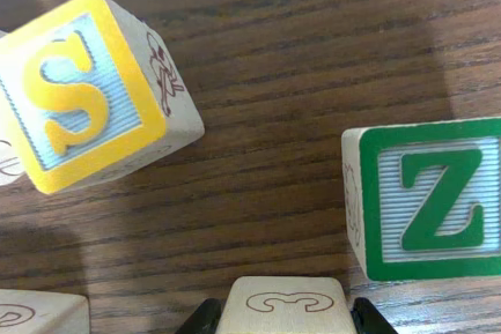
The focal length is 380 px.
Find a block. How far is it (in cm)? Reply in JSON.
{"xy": [434, 172], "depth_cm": 6.8}
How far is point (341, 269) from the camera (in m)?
0.103
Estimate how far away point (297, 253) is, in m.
0.103
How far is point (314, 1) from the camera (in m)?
0.094
